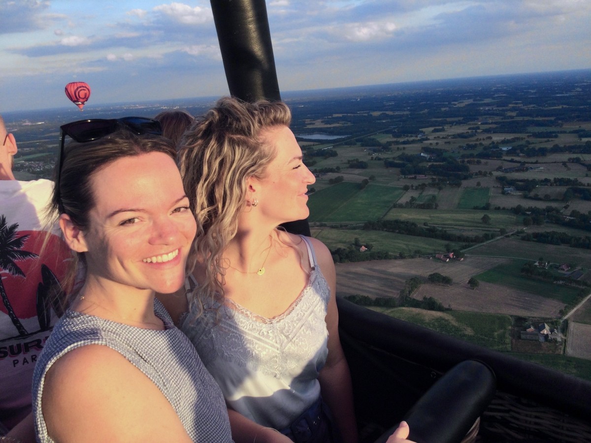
Operator: What depth would a depth sensor at the camera report for the white lace top at (267, 352)? [mm]
Robot: 990 millimetres.
Operator: What's the overall length of the black sunglasses at (103, 131)? [mm]
Robot: 136 millimetres.
Operator: How far would I have to move to get from the black sunglasses at (103, 131) to the white lace top at (267, 352) in a straight line? [mm]
Robot: 448 millimetres.
Operator: From the camera, how far is the black sunglasses at (103, 131)? [mm]
Robot: 797 millimetres.
